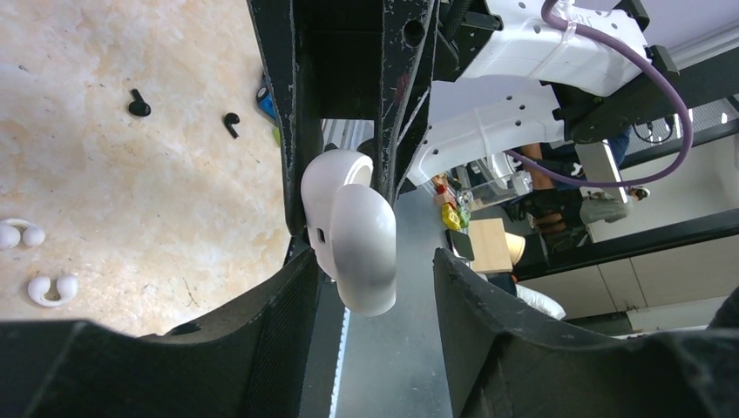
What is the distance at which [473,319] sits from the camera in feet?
0.277

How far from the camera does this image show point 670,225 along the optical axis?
3.928m

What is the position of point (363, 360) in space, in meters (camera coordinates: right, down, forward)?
(-0.017, 0.216, 0.537)

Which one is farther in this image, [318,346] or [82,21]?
[318,346]

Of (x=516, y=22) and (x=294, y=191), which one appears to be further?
(x=516, y=22)

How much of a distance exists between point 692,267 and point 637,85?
448.2 centimetres

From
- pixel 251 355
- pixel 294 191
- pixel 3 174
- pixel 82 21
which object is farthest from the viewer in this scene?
pixel 82 21

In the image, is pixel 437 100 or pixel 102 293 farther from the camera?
pixel 437 100

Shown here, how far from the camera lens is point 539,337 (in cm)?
6.6

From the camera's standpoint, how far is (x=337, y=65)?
18.1 cm

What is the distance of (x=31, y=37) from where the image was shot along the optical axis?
0.317 m

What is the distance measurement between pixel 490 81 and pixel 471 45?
1.719 ft

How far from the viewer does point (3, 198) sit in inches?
10.57

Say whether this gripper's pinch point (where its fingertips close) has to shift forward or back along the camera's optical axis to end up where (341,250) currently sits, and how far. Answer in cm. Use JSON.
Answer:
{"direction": "back", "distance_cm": 2.1}

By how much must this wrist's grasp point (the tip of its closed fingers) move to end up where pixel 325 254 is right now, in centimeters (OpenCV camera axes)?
(-2.0, -0.1, 0.4)

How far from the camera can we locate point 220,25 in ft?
1.681

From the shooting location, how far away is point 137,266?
1.078 feet

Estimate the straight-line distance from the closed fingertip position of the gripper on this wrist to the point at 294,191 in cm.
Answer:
4.2

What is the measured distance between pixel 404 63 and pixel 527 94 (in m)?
0.354

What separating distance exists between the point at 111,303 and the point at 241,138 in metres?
0.246

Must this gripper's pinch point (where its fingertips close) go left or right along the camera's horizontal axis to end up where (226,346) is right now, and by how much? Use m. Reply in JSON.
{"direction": "left", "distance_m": 0.024}

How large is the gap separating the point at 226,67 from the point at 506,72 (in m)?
0.361

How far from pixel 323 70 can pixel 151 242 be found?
0.264 m

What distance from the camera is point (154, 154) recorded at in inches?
14.75

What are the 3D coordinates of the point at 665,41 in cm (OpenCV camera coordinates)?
(52.9, -30.7, 68.0)

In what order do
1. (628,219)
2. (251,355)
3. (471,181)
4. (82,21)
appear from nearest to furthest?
1. (251,355)
2. (82,21)
3. (471,181)
4. (628,219)

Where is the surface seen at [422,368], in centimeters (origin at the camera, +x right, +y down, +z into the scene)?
(8.2, 28.0, 65.8)
